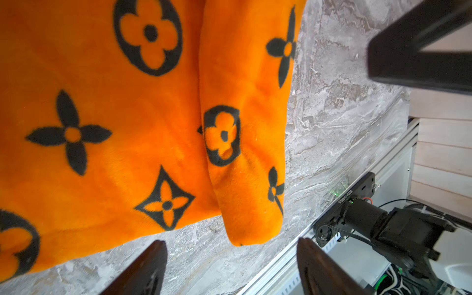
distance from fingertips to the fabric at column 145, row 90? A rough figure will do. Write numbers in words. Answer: Thirteen centimetres.
